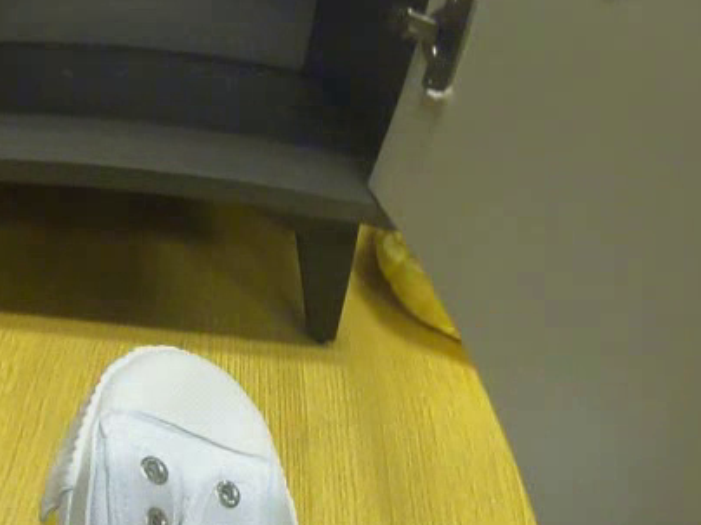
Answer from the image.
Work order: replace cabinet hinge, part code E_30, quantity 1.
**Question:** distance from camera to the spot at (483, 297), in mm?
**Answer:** 201 mm

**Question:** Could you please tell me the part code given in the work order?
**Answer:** The part code given is E_30.

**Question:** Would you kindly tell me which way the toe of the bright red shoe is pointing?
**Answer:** The shoe is actually white, not red, and its toe points towards the cabinet.

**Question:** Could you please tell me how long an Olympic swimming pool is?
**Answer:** 50 metres

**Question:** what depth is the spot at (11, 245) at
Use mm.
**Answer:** 332 mm

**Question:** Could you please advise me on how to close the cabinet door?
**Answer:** Swing it gently on its hinge

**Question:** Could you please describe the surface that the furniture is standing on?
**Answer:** It is standing on a yellowish floor with a wood-grain look.

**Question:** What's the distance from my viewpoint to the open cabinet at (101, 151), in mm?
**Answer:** 249 mm

